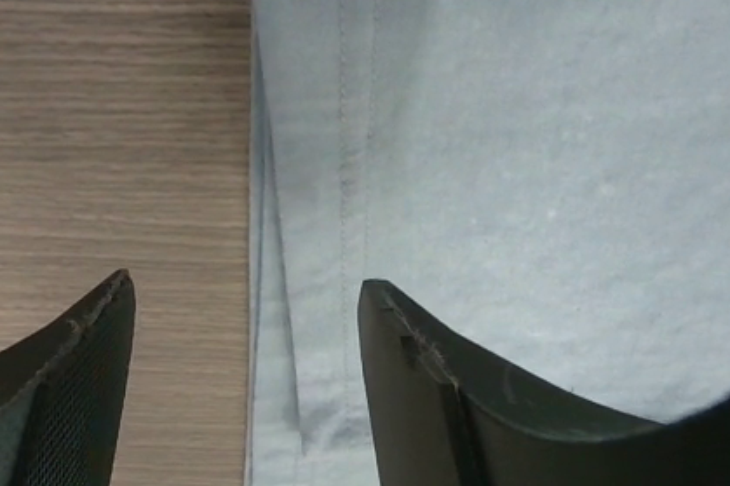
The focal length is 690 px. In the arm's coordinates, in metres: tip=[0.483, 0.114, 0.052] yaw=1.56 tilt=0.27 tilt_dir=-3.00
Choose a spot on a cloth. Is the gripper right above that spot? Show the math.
Cloth: at (556, 135)
Going straight down, the gripper lands at: (257, 196)
Offset right in the image ≈ 0.071 m
Offset up in the image ≈ 0.021 m
Image right, in the arm's axes = (cos(yaw), sin(yaw)) = (cos(1.56), sin(1.56)) = (0.011, 1.000)
Image up, in the arm's axes = (-sin(yaw), cos(yaw)) = (-1.000, 0.011)
Move = offset right × image right + offset up × image up = 0.071 × (0.011, 1.000) + 0.021 × (-1.000, 0.011) = (-0.020, 0.071) m
New position = tip + move = (0.483, 0.114) + (-0.020, 0.071) = (0.463, 0.185) m
Distance to move = √((-0.020)² + 0.071²) = 0.074 m
Lined up (within 0.02 m)? 0.074 ≥ 0.02, so no
